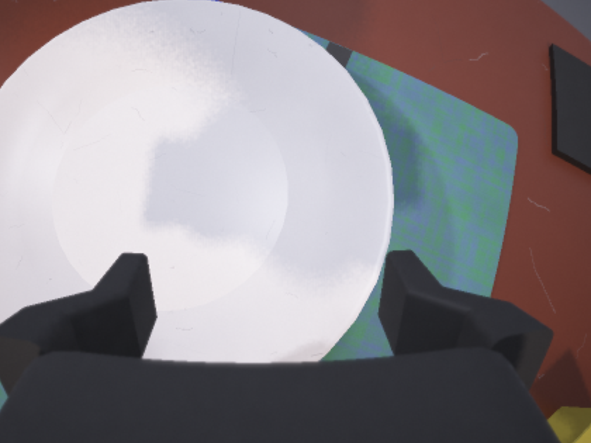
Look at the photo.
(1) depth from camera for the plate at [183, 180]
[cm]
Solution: 17.5 centimeters
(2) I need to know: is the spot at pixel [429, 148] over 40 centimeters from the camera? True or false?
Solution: False
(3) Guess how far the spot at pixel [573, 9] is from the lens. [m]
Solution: 1.342 meters
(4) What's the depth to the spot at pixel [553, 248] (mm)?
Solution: 197 millimeters
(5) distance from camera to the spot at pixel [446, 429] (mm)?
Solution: 49 millimeters
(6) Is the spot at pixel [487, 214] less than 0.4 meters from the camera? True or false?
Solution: True
